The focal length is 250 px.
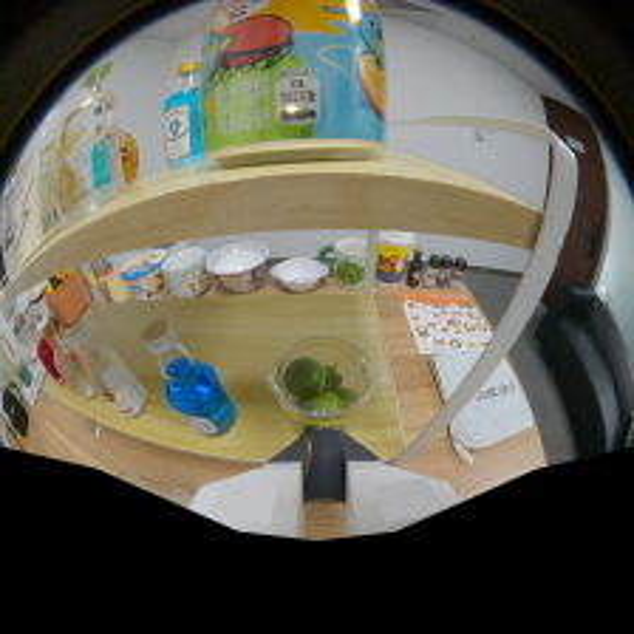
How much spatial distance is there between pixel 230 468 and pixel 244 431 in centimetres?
17.1

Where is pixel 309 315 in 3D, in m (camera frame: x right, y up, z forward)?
(-0.008, 0.003, 0.268)

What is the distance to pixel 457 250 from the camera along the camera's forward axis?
197.0cm

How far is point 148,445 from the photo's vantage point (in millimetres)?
283

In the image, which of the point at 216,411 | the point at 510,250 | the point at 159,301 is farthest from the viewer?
the point at 510,250

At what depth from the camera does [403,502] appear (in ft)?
0.198

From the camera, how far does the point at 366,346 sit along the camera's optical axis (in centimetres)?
23.2

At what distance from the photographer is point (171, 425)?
16.6 cm

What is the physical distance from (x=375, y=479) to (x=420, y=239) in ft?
7.129

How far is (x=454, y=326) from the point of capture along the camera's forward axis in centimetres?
47.5

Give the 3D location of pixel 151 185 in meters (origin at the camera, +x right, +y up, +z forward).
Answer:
(-0.057, 0.046, 0.061)

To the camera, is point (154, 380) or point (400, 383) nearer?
point (154, 380)

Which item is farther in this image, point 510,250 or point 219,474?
point 510,250

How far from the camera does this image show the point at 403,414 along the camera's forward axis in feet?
1.108

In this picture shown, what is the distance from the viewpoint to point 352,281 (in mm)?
558

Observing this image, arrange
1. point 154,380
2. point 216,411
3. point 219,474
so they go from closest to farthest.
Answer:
point 216,411, point 154,380, point 219,474

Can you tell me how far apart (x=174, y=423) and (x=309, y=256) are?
6.587 ft

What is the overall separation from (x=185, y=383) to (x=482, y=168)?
7.670 ft

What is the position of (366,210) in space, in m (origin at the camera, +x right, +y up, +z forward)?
(0.009, 0.020, 0.041)

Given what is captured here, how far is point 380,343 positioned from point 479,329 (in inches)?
14.96

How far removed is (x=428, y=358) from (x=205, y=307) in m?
0.377

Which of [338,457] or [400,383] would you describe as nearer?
[338,457]

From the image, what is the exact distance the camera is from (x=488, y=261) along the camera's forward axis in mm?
2014
